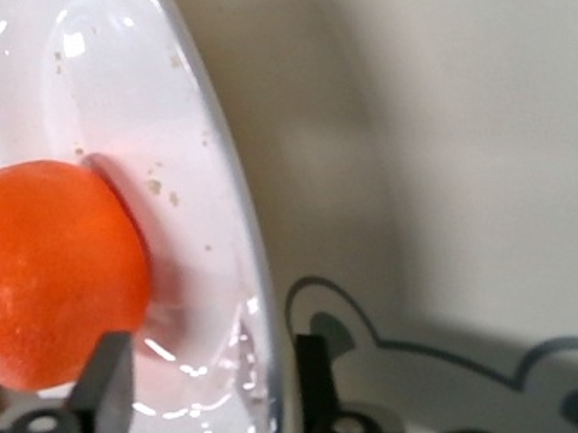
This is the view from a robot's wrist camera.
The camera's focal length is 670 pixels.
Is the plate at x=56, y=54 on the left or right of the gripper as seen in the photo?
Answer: Left.
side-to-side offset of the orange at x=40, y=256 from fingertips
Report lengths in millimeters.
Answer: 53 millimeters left.
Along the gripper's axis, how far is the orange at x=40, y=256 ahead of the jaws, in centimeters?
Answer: 3.5 centimeters.
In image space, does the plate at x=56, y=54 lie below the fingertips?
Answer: No.
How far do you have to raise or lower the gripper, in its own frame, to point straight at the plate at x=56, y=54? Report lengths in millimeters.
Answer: 78 millimeters up.
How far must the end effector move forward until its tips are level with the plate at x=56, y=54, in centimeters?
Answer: 7.4 centimeters.
